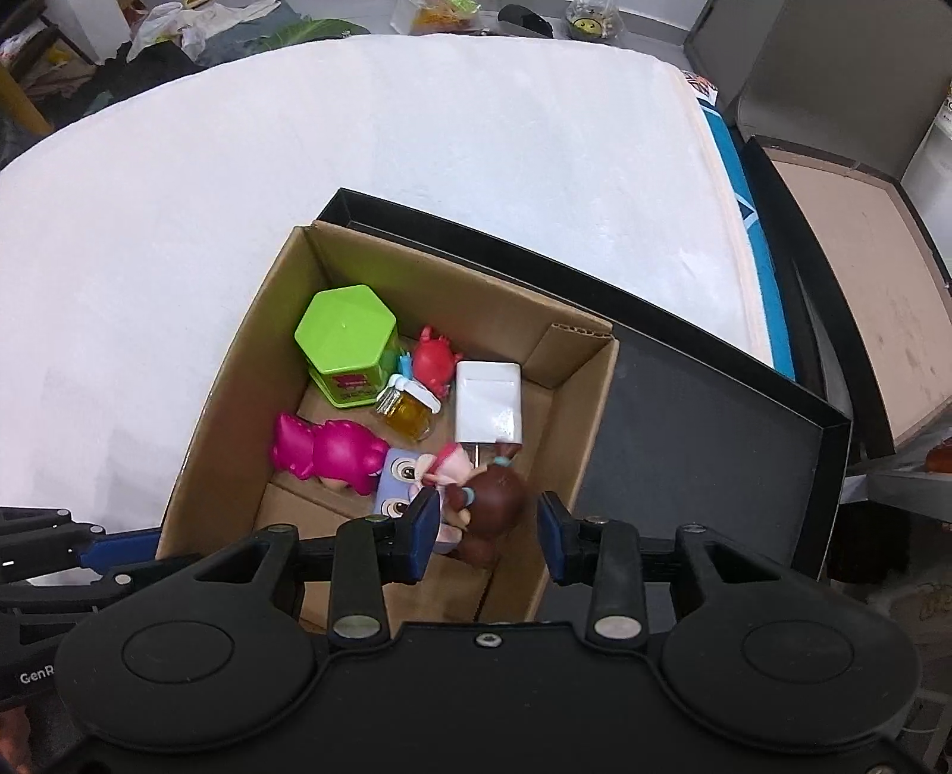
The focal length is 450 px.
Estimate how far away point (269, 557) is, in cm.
7.6
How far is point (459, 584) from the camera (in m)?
0.237
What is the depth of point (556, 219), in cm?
31.0
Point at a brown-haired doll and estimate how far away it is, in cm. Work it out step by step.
Location: (491, 501)
Endpoints: (450, 508), (525, 502)
Span in pixels = √((525 − 450)² + (508 − 502)²) = 75 px
True span ≈ 3.6 cm
Distance = focal length × true span / span in pixels = 450 × 3.6 / 75 = 21.6 cm
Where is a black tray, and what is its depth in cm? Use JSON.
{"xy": [705, 436], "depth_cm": 28.2}
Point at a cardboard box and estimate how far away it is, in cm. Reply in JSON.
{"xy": [229, 493], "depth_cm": 19.5}
